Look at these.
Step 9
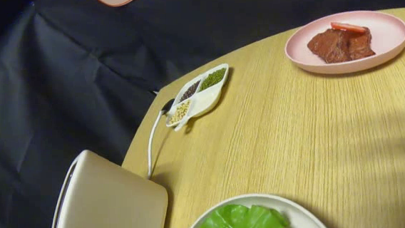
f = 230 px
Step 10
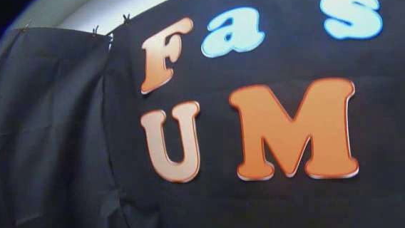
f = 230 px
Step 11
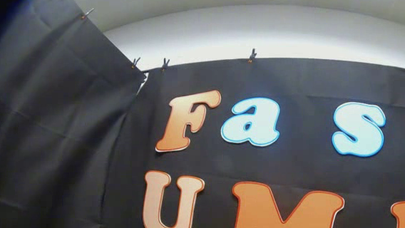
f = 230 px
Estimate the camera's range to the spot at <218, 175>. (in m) 0.802 m
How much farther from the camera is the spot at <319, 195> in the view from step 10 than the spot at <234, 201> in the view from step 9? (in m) 0.325 m
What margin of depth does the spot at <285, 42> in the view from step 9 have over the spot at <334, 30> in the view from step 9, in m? 0.153 m
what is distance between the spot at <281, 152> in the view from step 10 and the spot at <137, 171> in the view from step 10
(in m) 0.689 m
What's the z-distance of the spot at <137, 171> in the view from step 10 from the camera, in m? 1.032 m
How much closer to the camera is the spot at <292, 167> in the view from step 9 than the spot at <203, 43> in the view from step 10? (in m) 0.607 m
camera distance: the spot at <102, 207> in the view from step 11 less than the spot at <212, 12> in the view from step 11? Yes
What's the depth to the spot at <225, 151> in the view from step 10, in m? 0.738 m
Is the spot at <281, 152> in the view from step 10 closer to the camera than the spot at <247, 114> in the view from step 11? Yes
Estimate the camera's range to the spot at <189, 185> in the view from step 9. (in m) 0.345 m
